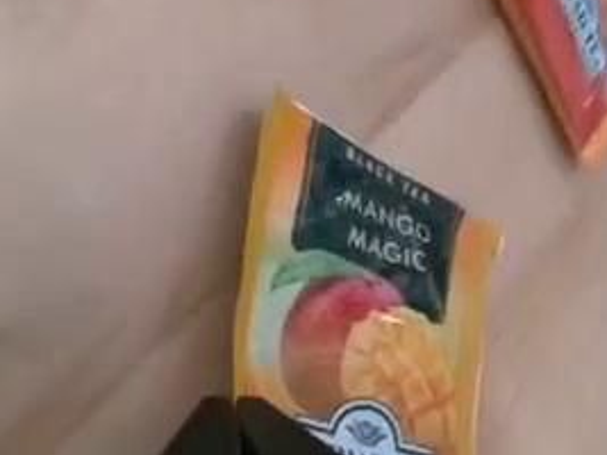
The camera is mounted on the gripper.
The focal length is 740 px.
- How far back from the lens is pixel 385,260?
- 13.9 centimetres.
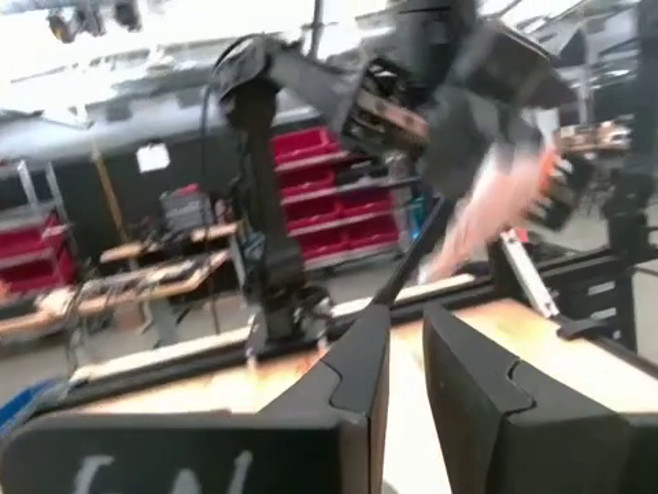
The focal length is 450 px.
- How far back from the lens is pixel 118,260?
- 403.4 centimetres.
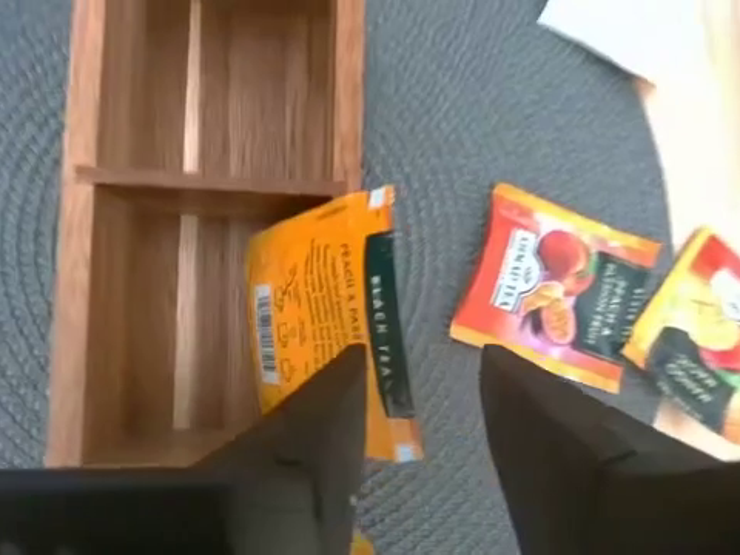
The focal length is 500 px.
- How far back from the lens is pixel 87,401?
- 12.9 centimetres.
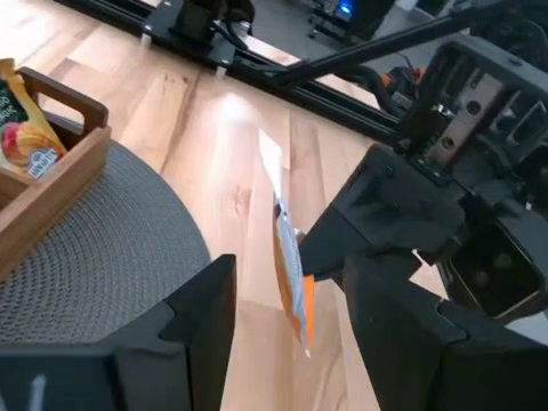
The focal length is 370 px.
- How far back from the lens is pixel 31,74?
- 25.6 centimetres.
